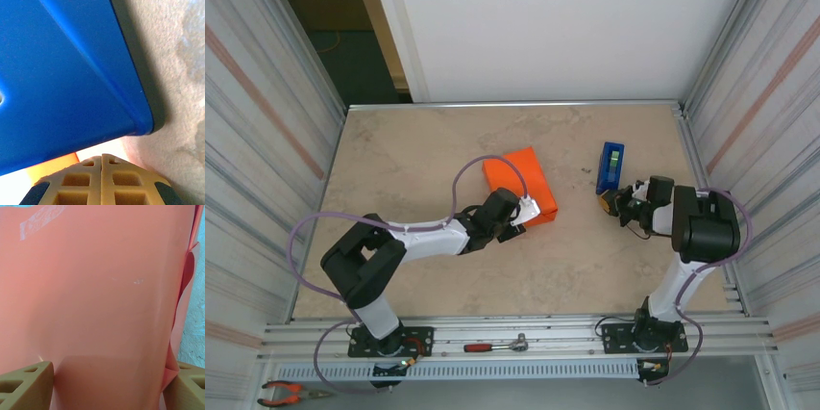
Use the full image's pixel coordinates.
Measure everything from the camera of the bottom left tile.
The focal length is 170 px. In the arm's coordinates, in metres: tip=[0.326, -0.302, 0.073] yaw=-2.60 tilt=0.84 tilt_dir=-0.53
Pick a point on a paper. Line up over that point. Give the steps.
Paper: at (106, 299)
Where the gripper would land: (105, 366)
Offset right in the picture ≈ 0.008 m
Offset up in the picture ≈ 0.035 m
Picture right, in the arm's axes = (cos(yaw), sin(yaw)) = (cos(-2.60), sin(-2.60)) = (-0.857, -0.516)
Picture up, in the arm's axes = (-sin(yaw), cos(yaw)) = (0.516, -0.857)
Move = offset right × picture right + offset up × picture up = 0.008 × (-0.857, -0.516) + 0.035 × (0.516, -0.857) = (0.011, -0.034) m
Goal = tip + move = (0.326, -0.302) + (0.011, -0.034) = (0.337, -0.336) m
Length of the move = √(0.011² + (-0.034)²) = 0.036 m
Lined up already (within 0.02 m)? 0.036 ≥ 0.02, so no
